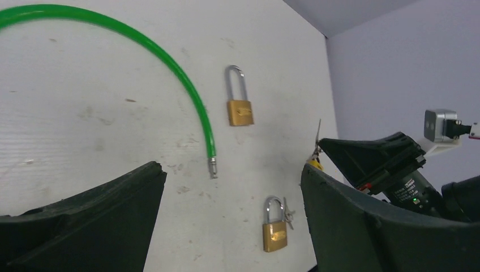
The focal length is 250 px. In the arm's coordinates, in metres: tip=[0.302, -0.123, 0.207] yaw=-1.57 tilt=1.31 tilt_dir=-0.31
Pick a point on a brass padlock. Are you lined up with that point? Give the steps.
Brass padlock: pixel (274, 228)
Going straight down, the gripper lands at: (103, 184)
Gap right in the image ≈ 0.313 m
Gap up in the image ≈ -0.059 m
Image right, in the arm's axes = (cos(yaw), sin(yaw)) = (cos(-1.57), sin(-1.57)) = (0.001, -1.000)
Image up, in the arm's axes = (-sin(yaw), cos(yaw)) = (1.000, 0.001)
Move = gap right * image right + gap up * image up = 0.313 * (0.001, -1.000) + (-0.059) * (1.000, 0.001) = (-0.059, -0.313) m
Goal = tip + move = (0.302, -0.123) + (-0.059, -0.313) = (0.243, -0.436) m
Distance to move = sqrt((-0.059)^2 + (-0.313)^2) = 0.319 m
Lined up (within 0.02 m)? 0.319 >= 0.02, so no
